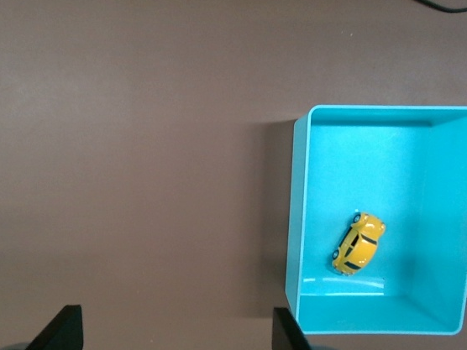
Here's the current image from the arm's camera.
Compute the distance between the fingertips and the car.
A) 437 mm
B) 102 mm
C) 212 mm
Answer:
A
